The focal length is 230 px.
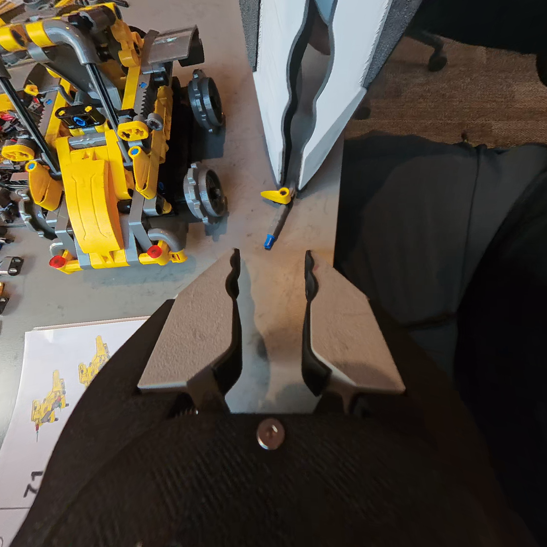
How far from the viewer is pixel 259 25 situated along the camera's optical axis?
123 millimetres

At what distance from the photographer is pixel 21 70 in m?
0.154

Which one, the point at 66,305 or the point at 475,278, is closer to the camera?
the point at 66,305

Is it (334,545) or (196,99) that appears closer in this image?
(334,545)

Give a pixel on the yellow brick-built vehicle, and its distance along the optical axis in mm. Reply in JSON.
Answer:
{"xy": [97, 165], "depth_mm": 130}

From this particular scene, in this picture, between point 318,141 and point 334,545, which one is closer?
point 334,545

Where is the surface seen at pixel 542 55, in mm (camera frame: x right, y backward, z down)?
(255, -217, -206)

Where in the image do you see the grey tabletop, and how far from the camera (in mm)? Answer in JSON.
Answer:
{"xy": [124, 293], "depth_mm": 165}

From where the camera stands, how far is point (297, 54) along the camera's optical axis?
0.427 feet

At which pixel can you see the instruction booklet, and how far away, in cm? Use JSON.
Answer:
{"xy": [71, 364], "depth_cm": 15.4}

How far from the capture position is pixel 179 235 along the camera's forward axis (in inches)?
6.78

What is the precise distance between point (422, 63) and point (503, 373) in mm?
1405

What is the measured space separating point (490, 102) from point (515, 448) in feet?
4.366

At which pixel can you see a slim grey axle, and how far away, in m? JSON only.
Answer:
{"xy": [279, 219], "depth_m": 0.160}

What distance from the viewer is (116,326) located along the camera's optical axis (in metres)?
0.156

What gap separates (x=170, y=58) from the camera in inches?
5.11

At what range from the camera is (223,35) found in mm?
224

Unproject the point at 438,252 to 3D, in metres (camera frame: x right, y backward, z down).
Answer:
(0.168, -0.233, -0.021)

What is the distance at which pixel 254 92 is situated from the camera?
20.0cm

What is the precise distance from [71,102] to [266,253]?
0.478ft

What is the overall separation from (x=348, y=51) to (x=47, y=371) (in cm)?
26.3
